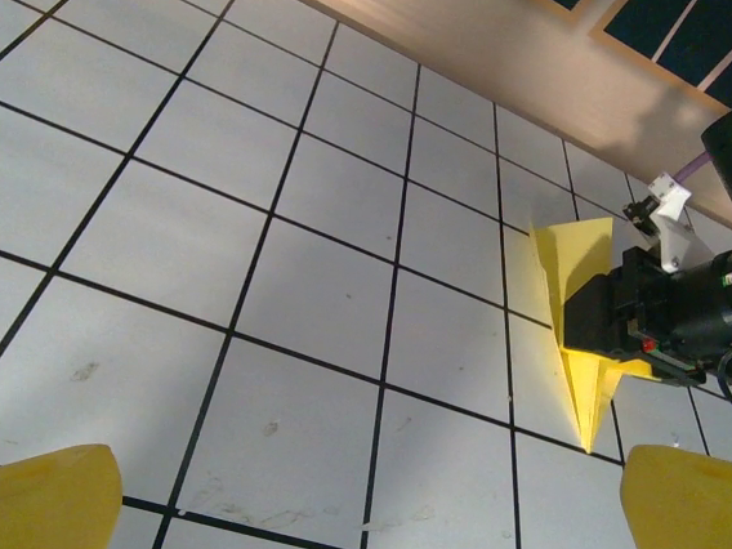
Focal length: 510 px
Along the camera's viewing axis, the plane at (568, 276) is 42.9cm out.
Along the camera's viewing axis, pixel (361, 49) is 53.6cm out.
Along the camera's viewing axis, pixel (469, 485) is 30.7cm out.
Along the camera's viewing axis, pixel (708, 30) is 54.2cm out.
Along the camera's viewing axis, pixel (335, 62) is 50.1cm out.
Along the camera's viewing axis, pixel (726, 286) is 29.7cm out.
